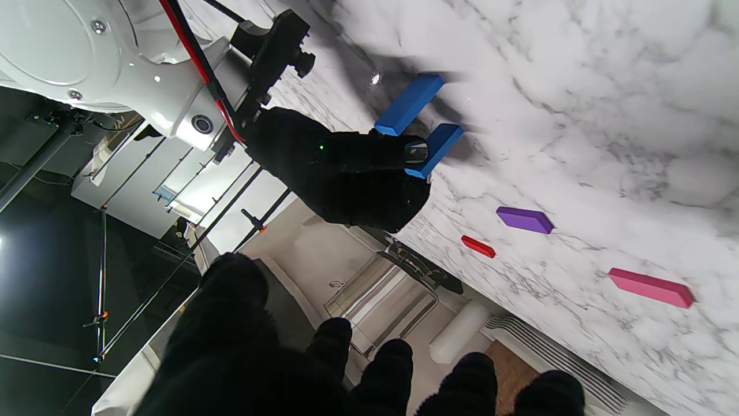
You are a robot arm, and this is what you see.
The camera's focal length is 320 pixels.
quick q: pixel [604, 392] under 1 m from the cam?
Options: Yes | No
Yes
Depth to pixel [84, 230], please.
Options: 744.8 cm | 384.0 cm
384.0 cm
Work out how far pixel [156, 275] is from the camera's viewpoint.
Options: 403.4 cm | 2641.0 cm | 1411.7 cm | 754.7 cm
403.4 cm
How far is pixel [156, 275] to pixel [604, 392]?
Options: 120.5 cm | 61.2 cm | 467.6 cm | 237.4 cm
467.6 cm
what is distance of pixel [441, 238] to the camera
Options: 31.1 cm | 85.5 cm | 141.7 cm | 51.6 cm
51.6 cm
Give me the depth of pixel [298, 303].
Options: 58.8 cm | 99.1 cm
99.1 cm
